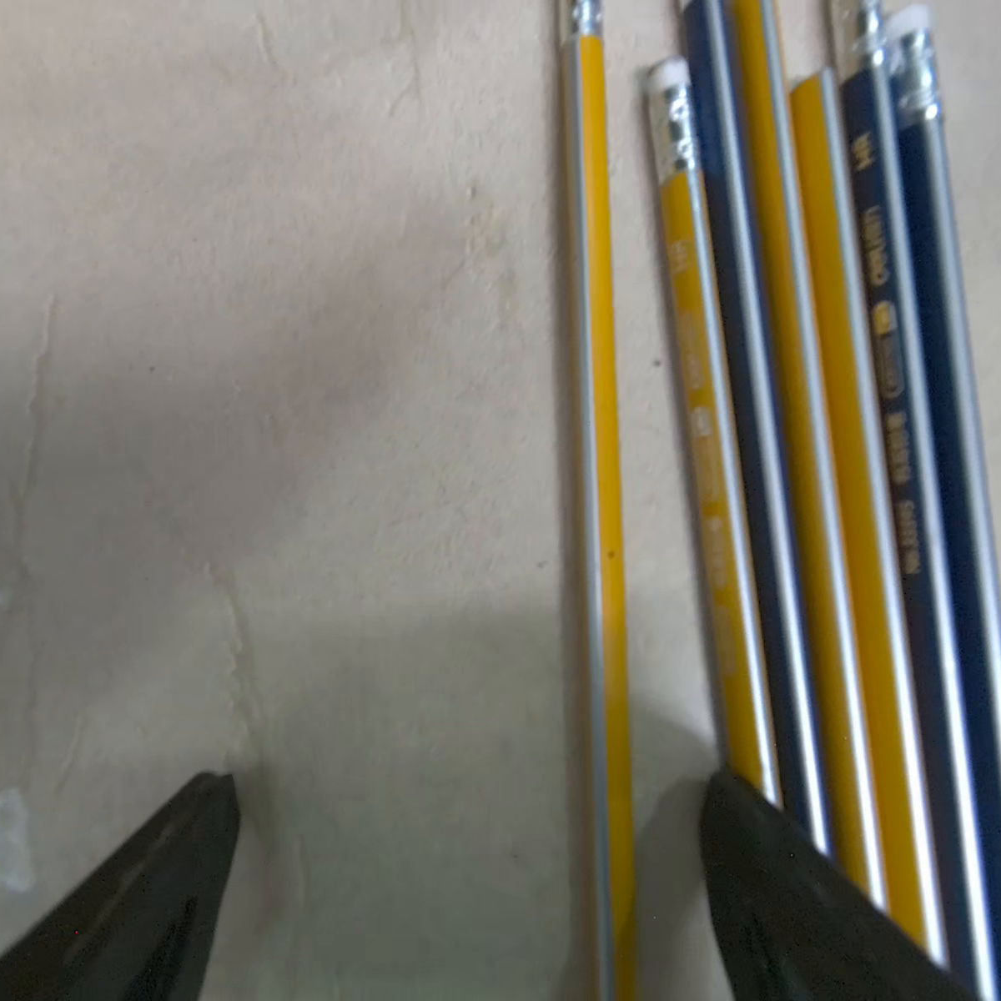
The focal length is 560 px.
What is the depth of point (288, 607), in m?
0.095
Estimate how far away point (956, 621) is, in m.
0.090
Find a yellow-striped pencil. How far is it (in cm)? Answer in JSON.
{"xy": [691, 265], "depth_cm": 9.3}
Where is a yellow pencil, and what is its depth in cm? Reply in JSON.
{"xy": [585, 43], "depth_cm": 9.6}
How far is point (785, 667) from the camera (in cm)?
9.0
